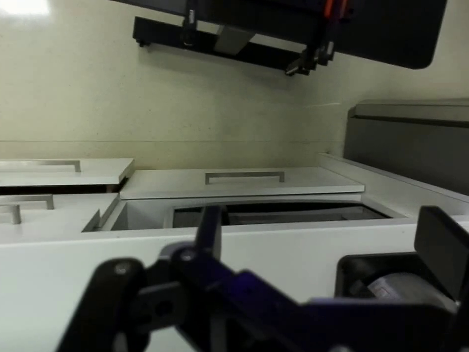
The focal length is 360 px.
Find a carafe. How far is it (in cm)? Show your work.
Location: (407, 289)
Opposite edges: (372, 282), (445, 295)
Apparent size = sqrt((445 - 372)^2 + (295 - 282)^2) = 74 px
Actual size ≈ 11.4 cm
Depth = focal length * actual size / apparent size = 360 * 11.4 / 74 = 55.5 cm
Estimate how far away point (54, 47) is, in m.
1.265
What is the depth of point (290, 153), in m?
1.511
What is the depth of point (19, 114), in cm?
128.9
